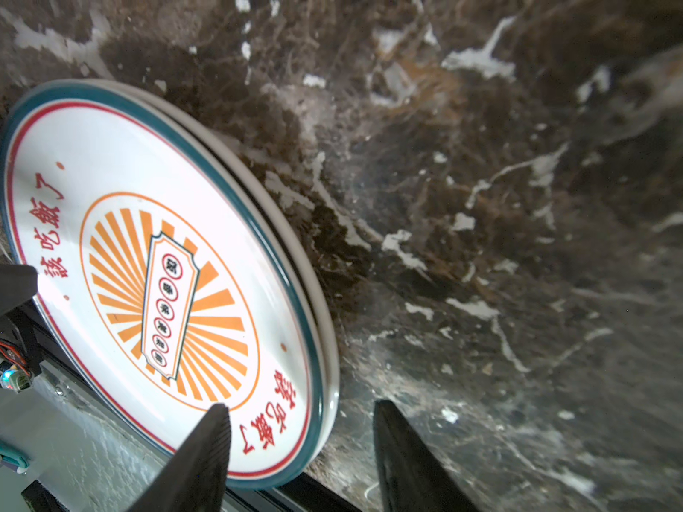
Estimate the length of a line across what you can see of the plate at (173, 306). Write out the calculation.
Real span: about 16.7 cm
Edge pixels: (39, 87), (284, 481)
Span in the image = sqrt((284 - 39)^2 + (481 - 87)^2) = 464 px
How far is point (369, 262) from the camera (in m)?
0.096
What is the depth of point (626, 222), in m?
0.066
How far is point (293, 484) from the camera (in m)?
0.171
